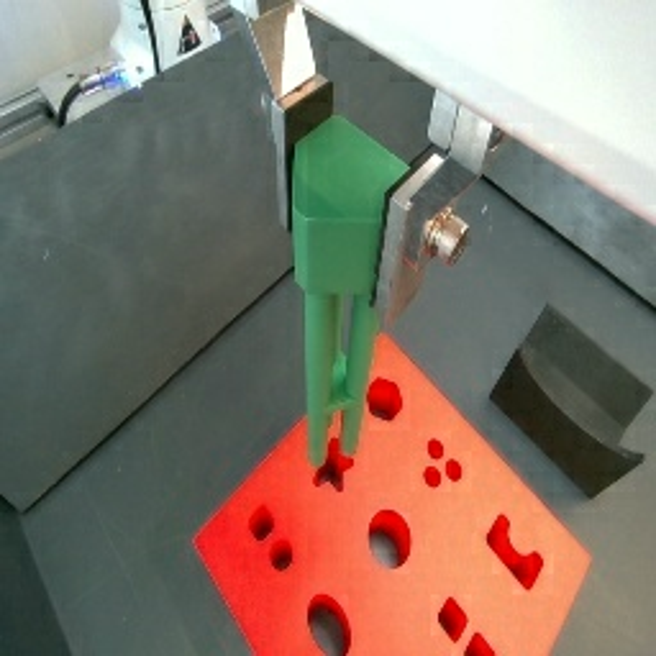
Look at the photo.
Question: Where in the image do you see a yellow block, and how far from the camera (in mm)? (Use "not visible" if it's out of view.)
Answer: not visible

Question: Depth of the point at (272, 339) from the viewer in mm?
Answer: 459

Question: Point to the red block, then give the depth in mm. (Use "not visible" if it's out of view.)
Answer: (385, 541), 363 millimeters

